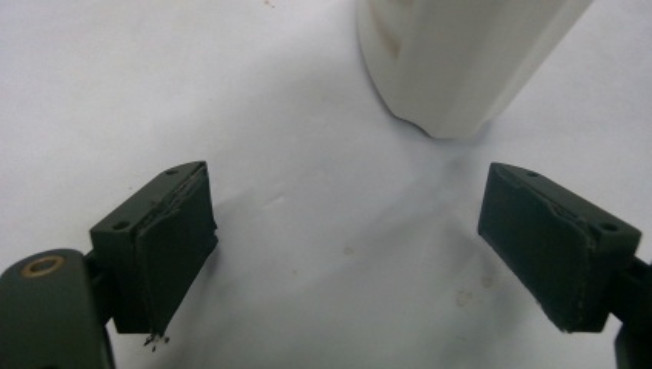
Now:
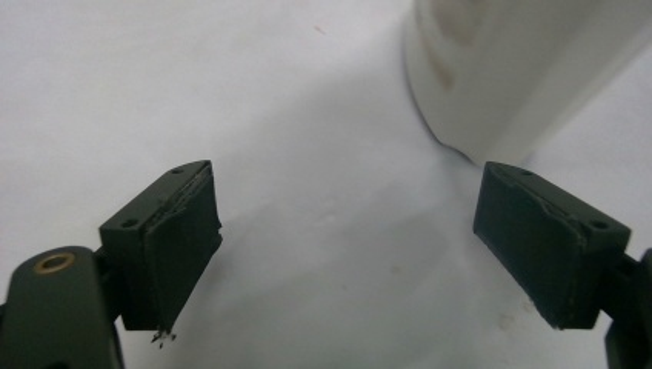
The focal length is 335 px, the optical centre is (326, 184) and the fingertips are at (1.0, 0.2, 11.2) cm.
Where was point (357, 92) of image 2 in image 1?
[309, 66]
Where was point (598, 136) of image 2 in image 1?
[557, 103]
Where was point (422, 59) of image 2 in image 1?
[371, 26]
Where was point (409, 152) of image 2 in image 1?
[365, 128]
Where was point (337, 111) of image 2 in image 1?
[289, 88]
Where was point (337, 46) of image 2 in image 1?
[288, 20]
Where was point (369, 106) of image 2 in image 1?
[322, 81]
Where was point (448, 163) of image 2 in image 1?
[407, 138]
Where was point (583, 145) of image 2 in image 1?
[541, 113]
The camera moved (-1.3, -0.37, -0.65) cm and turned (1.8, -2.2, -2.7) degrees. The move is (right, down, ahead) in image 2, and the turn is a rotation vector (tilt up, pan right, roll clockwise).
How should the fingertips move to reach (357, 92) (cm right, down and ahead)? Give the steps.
Match in image 1: (309, 66)
Lens distortion: small
With the camera's turn undone = (309, 66) rotated by (-1.8, 2.2, 2.7) degrees = (327, 77)
Parallax in x = 327 - 357 = -30 px
Pixels from centre = 327 - 326 = 1 px
Depth = (focal length · move right - pixels from centre · move ahead) / parallax = (335 · (-1.3) - 1 · (-0.65)) / (-30) = (-435.5 - (-0.65)) / (-30) = -434.85 / (-30) = 14.5 cm
Right of the camera = (x - centre x) · depth / focal length = (357 - 326) · 14.5 / 335 = 1.3 cm
Down from the camera = (y - centre y) · depth / focal length = (92 - 184) · 14.5 / 335 = -4.0 cm
From the fingertips = (right, down, depth) - fingertips = (1.3, -4.0, 14.5) - (1.0, 0.2, 11.2) = (0.3, -4.2, 3.3) cm
Between the fingers? no
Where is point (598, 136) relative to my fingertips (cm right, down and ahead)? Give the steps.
Match in image 1: (557, 103)
Lens distortion: small
With the camera's turn undone = (557, 103) rotated by (-1.8, 2.2, 2.7) degrees = (578, 123)
Parallax in x = 578 - 598 = -20 px
Pixels from centre = 578 - 326 = 252 px
Depth = (focal length · move right - pixels from centre · move ahead) / parallax = (335 · (-1.3) - 252 · (-0.65)) / (-20) = (-435.5 - (-163.8)) / (-20) = -271.7 / (-20) = 13.6 cm
Right of the camera ≈ 11.2 cm
Down from the camera ≈ -2.0 cm
From the fingertips = (right, down, depth) - fingertips = (11.2, -2.0, 13.6) - (1.0, 0.2, 11.2) = (10.2, -2.2, 2.4) cm
Between the fingers? no
